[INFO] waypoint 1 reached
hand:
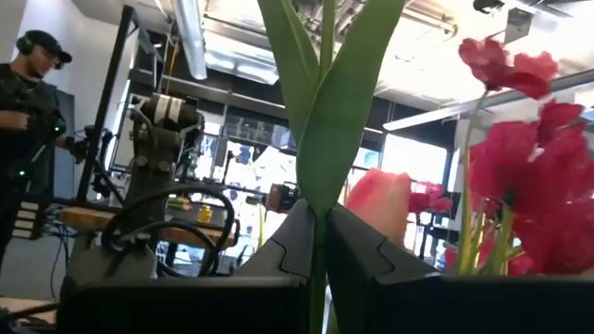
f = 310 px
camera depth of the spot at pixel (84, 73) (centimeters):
374
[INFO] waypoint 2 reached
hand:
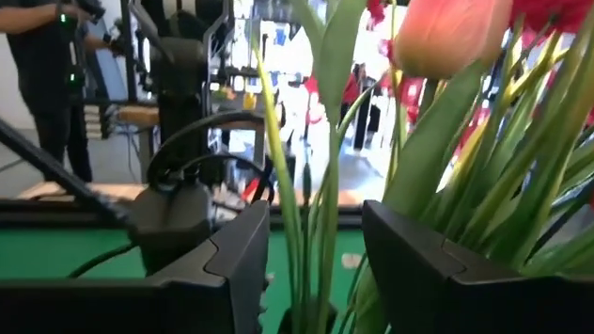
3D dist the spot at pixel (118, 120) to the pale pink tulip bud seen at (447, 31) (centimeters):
176
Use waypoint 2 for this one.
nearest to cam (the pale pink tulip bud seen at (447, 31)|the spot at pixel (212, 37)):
pale pink tulip bud seen at (447, 31)
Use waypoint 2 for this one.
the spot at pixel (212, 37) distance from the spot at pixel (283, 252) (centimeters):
34
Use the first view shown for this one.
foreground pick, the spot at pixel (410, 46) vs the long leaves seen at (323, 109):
long leaves seen at (323, 109)
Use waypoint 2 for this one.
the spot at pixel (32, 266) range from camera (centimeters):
41
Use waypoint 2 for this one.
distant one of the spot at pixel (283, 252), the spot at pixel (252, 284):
spot at pixel (283, 252)
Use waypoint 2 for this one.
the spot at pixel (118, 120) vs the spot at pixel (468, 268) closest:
spot at pixel (468, 268)
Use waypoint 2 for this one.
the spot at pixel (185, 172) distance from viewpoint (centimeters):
26
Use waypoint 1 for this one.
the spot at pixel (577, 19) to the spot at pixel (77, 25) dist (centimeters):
526
